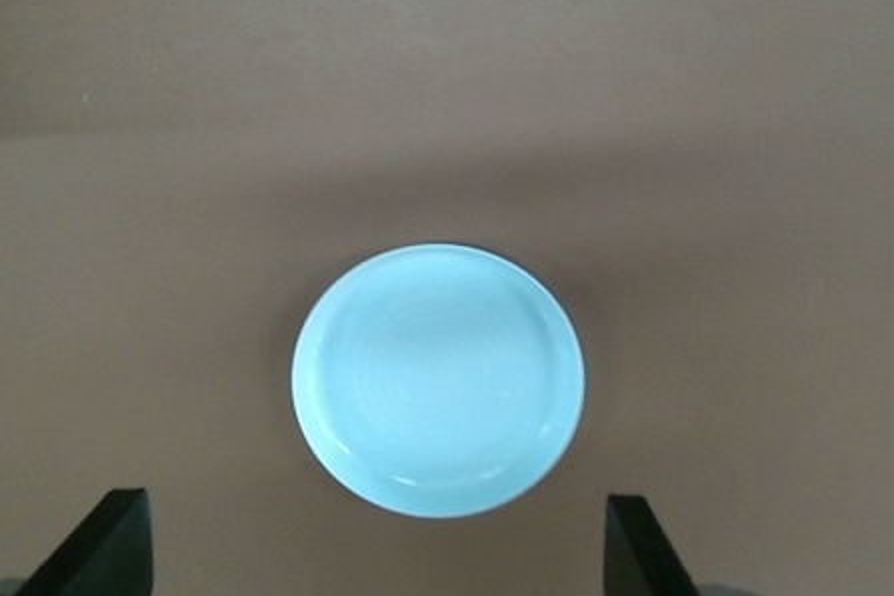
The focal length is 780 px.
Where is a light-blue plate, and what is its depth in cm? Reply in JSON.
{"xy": [439, 361], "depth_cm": 50.2}
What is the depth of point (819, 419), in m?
0.50
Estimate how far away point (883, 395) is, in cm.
50.0
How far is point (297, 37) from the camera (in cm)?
46.8
